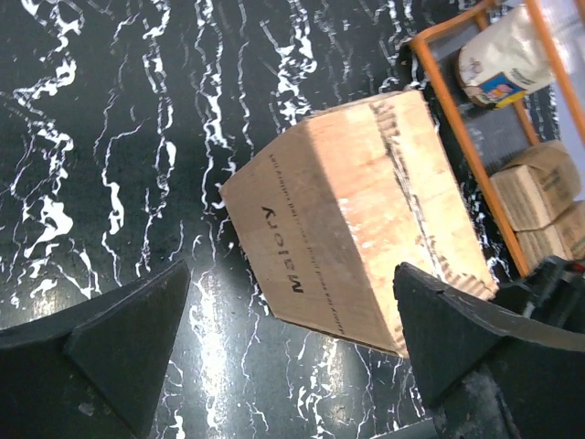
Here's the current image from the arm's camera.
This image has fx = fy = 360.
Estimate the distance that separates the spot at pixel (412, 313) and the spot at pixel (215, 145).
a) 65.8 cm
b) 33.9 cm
b
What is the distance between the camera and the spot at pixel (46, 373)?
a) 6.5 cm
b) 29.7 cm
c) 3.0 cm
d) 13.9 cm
a
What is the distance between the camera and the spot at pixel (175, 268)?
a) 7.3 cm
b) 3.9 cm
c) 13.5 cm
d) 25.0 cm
c
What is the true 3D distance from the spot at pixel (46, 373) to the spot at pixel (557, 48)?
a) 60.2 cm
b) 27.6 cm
a
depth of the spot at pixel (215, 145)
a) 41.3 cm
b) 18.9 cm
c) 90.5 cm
a
